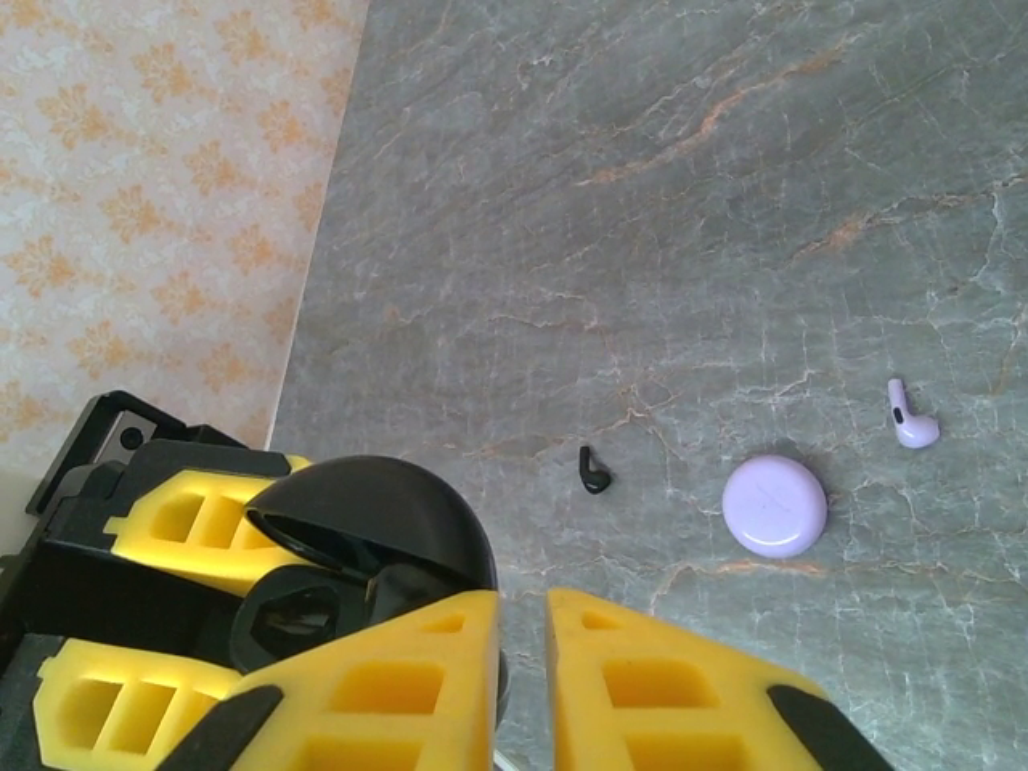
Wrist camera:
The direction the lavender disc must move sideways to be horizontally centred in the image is left.
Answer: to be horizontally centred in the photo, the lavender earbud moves left.
